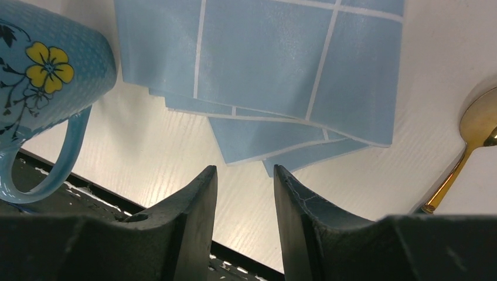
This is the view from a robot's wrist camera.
Q1. In the camera view, does sliding the spoon @ (481,120) toward the blue mug @ (47,65) mean moving it right or left?
A1. Left

Q2. As the camera sees it, are both 'the gripper isn't left of the spoon @ (481,120)' and 'the spoon @ (481,120) isn't right of the gripper' true?
A2. No

